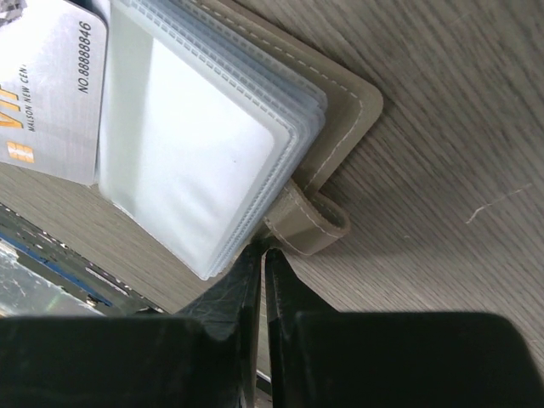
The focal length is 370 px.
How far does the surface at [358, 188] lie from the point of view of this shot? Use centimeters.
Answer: 10.8 cm
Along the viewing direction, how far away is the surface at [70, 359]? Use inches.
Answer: 1.2 in
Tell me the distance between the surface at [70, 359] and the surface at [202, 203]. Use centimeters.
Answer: 8.1 cm
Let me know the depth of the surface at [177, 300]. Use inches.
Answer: 9.8 in
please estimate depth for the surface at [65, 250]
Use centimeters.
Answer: 25.7 cm
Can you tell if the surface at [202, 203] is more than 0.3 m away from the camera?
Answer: no
